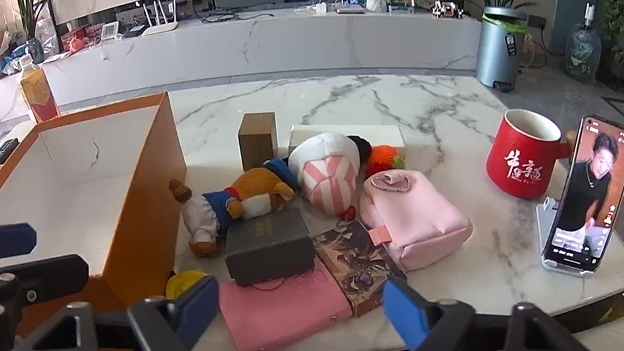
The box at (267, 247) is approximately 7.2 cm in width.
